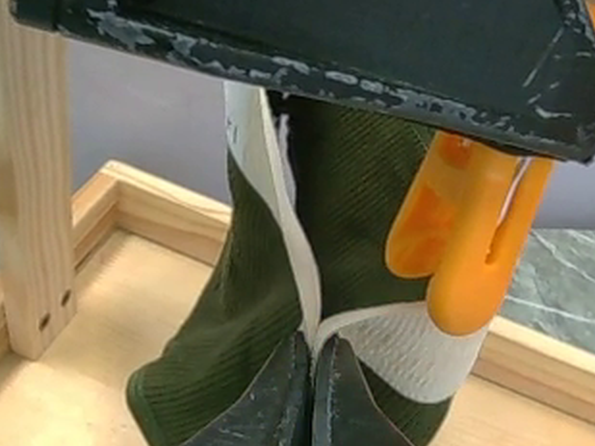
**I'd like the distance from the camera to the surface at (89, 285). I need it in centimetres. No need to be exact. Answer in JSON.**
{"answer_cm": 51}

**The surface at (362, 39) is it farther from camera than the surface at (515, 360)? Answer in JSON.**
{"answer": false}

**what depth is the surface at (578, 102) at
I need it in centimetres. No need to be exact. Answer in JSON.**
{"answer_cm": 11}

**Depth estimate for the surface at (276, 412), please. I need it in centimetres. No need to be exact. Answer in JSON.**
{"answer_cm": 10}

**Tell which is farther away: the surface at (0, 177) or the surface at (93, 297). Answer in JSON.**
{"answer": "surface at (93, 297)"}

